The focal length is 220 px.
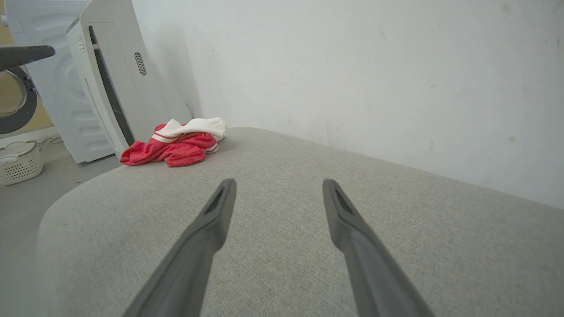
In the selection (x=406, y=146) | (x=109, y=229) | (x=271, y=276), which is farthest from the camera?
(x=406, y=146)

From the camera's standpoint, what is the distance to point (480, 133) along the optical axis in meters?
0.421

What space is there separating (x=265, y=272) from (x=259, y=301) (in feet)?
0.090

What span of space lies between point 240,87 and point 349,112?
1.536ft

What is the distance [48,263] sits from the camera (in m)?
0.273

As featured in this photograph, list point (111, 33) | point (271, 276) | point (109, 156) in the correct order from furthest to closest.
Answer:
point (109, 156) → point (111, 33) → point (271, 276)

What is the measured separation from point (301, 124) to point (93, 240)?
0.604m

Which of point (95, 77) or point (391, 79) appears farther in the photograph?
point (95, 77)

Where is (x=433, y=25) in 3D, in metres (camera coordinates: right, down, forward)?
(0.290, -0.289, 0.401)

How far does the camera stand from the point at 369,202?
0.921ft

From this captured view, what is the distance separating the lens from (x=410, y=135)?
513 mm

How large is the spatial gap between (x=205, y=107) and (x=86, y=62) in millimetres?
478

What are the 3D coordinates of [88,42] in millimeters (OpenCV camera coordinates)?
(-694, -472, 729)

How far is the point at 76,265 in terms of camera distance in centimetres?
25.8

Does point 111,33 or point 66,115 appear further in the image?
point 66,115

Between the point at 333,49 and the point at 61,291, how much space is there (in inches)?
26.69

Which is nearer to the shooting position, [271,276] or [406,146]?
[271,276]

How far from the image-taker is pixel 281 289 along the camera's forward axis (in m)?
0.191

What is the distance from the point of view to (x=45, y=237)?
1.046 feet

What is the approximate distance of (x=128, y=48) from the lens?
32.13 inches

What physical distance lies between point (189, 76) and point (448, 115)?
3.575ft

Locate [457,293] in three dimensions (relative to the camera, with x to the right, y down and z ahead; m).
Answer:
(0.144, 0.099, 0.171)

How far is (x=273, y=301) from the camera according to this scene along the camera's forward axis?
183mm
